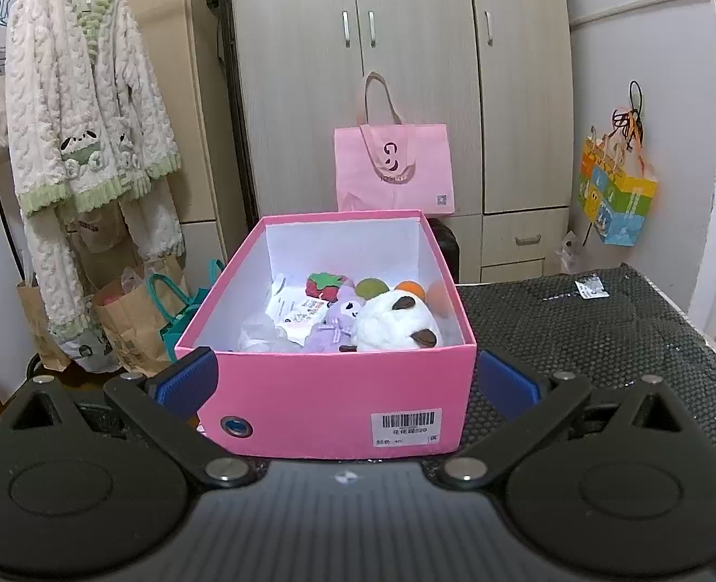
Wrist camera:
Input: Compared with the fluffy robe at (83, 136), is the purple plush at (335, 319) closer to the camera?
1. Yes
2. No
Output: 1
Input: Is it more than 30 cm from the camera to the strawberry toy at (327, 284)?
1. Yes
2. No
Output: 1
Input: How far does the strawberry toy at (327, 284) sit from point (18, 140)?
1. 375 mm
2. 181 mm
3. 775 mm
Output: 3
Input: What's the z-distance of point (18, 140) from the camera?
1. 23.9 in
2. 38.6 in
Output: 1
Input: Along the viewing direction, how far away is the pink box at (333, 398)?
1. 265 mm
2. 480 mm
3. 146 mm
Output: 1
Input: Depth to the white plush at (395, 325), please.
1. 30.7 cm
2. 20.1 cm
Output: 1
